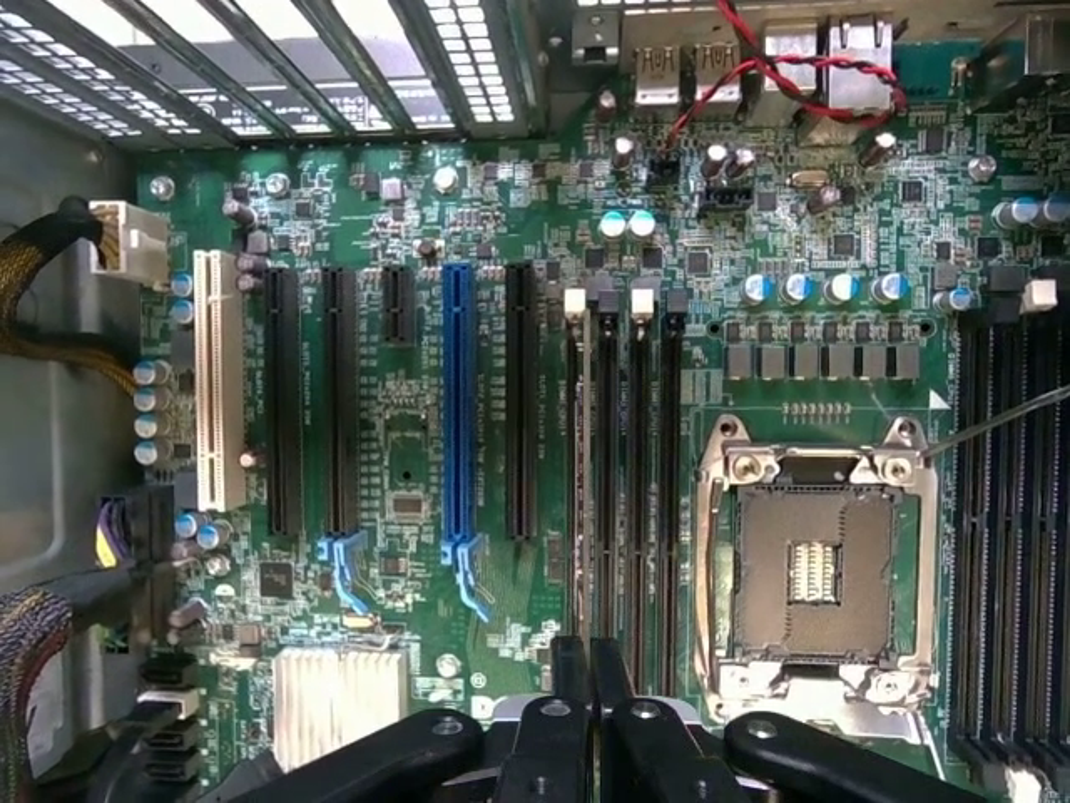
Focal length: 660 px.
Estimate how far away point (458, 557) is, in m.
0.211
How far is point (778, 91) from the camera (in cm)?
18.6
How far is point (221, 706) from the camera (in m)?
0.235
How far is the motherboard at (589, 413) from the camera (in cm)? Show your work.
Real size: about 27.2 cm
Endpoints: (141, 414), (957, 413)
Size in the image = sqrt((957 - 141)^2 + (414 - 413)^2) = 816 px
Depth = focal length * real size / size in the image = 660 * 27.2 / 816 = 22.0 cm
